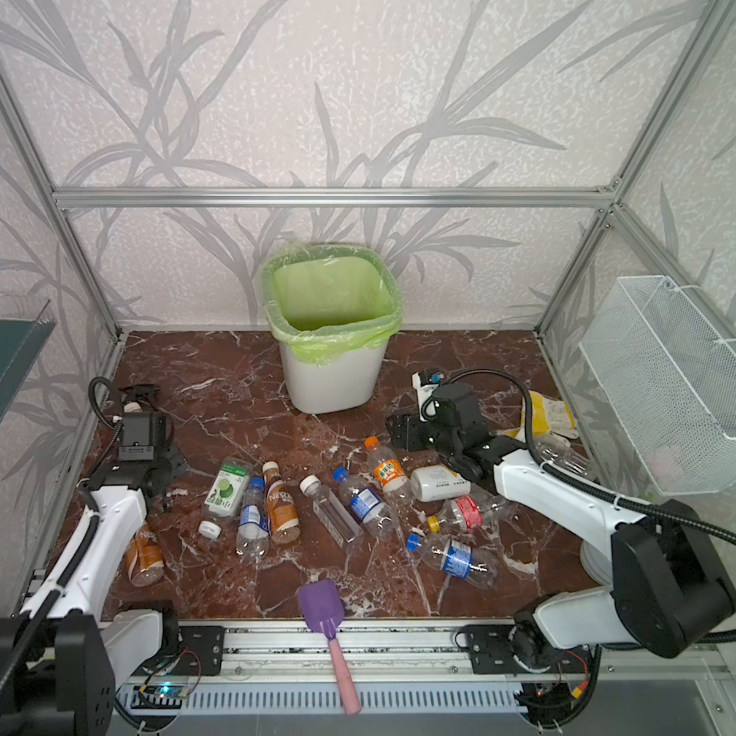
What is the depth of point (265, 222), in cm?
104.3
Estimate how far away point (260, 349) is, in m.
1.20
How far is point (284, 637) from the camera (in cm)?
77.5
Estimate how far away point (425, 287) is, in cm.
119.3
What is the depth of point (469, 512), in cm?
85.6
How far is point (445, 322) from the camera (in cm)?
128.0
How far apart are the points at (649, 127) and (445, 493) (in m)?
0.80
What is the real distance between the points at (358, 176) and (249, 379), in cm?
53.4
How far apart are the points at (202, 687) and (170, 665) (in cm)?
6.2
